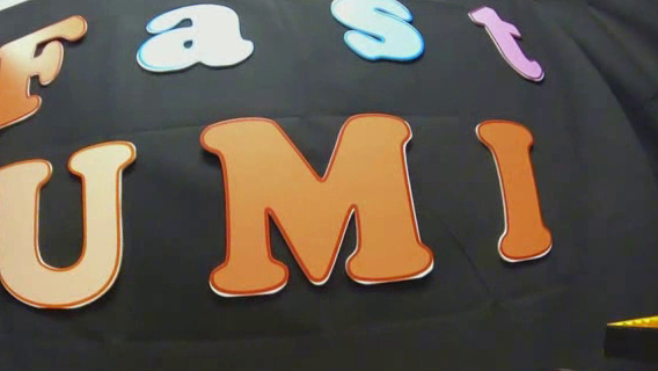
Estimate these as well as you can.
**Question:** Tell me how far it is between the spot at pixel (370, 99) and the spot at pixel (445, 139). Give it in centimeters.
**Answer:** 17.9 centimeters

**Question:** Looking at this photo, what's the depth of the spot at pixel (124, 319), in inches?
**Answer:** 18.5 inches

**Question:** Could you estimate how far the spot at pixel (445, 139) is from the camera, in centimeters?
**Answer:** 74.9 centimeters

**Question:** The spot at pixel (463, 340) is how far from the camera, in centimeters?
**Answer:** 63.2 centimeters

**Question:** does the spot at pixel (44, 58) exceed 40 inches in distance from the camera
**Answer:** No

